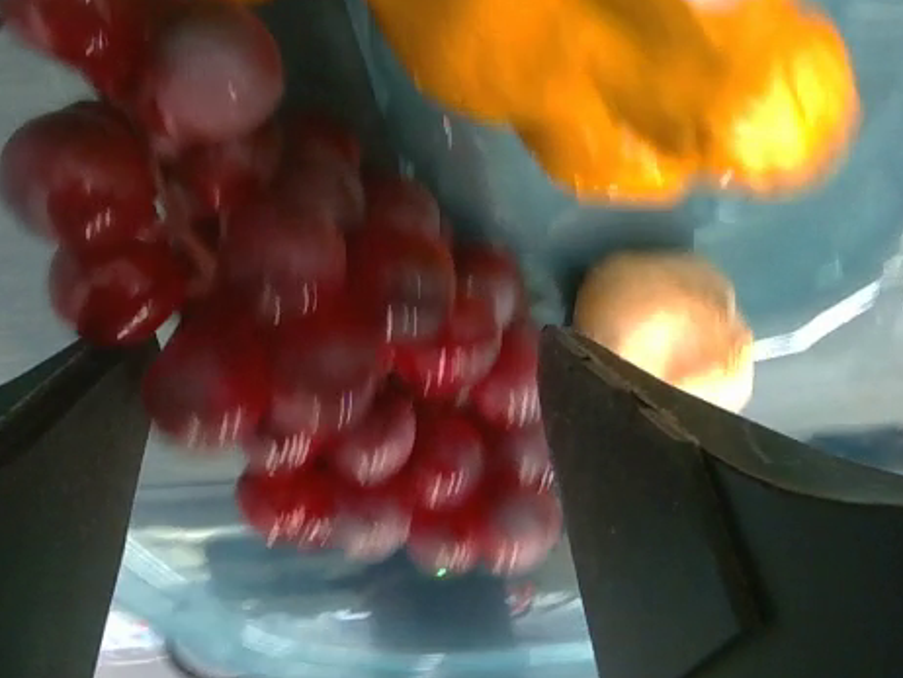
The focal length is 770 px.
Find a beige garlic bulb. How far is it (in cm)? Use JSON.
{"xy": [661, 309], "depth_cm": 18.1}
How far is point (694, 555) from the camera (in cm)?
8.1
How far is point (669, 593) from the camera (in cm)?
8.7
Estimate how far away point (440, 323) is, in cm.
13.6
